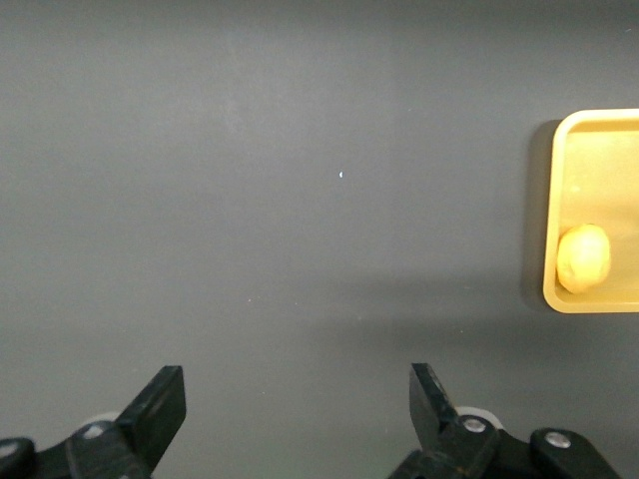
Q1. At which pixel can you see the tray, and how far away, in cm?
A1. (600, 160), 50.7 cm

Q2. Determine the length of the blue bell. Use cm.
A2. Not found.

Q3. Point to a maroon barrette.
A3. Not found.

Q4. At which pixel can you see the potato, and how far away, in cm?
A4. (583, 257), 47.9 cm

